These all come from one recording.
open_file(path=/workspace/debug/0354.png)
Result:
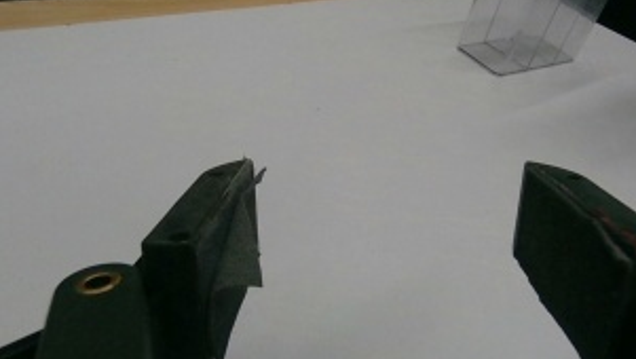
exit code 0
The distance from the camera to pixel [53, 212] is 0.226 m.
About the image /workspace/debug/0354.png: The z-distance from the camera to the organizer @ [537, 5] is 0.369 m.
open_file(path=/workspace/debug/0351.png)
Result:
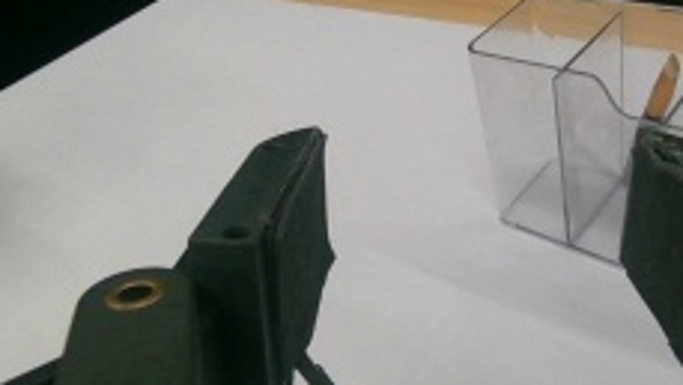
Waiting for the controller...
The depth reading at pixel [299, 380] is 0.290 m.
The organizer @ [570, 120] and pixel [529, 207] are 0.066 m apart.
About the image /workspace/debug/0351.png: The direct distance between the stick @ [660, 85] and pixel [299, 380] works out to 0.191 m.
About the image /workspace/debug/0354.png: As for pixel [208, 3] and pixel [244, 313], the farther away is pixel [208, 3].
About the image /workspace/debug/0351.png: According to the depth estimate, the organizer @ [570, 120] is 0.248 m from the camera.
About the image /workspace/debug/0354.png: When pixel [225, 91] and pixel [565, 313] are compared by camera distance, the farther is pixel [225, 91].
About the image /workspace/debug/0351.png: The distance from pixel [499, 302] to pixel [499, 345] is 0.022 m.
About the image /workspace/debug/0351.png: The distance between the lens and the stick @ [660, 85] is 0.203 m.
